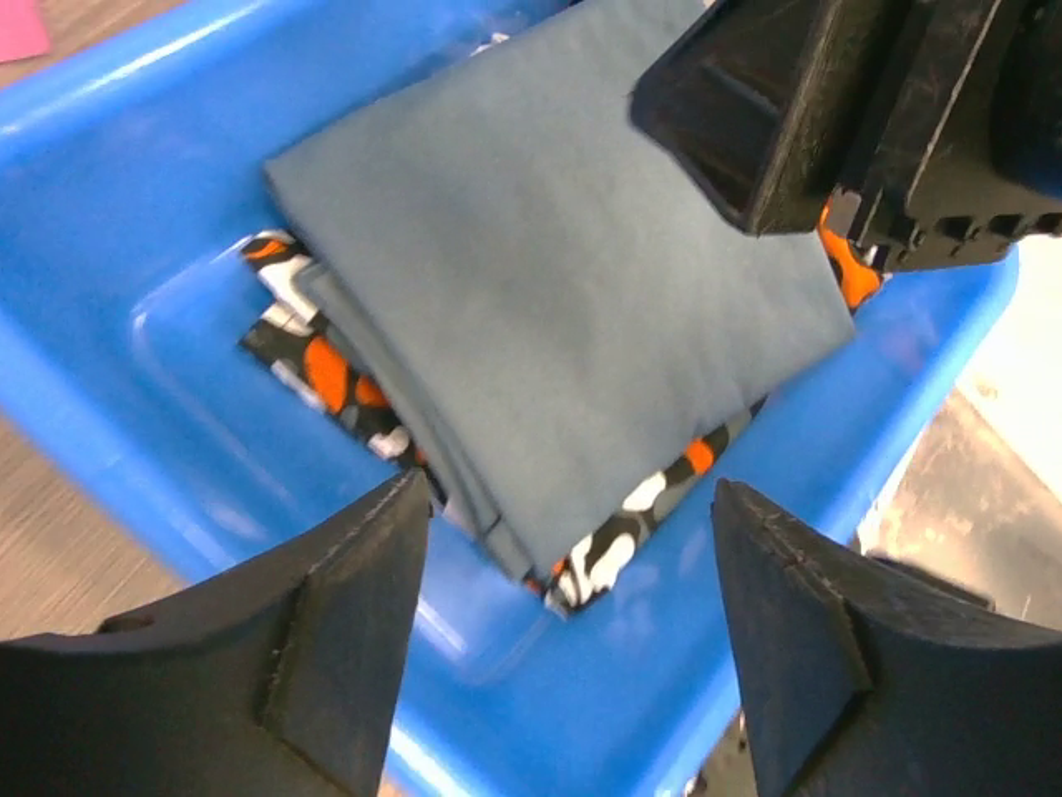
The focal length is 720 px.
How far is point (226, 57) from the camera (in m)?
0.232
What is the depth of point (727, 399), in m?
0.383
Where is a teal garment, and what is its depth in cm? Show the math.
Location: (573, 322)
Edge pixels: (466, 62), (662, 467)
Size in the image = √((662 - 466)² + (467 - 62)²) = 450 px
Actual size ≈ 21.7 cm
Distance from the camera = focal length · actual size / size in the image = 720 · 21.7 / 450 = 34.7 cm
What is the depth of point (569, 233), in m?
0.342
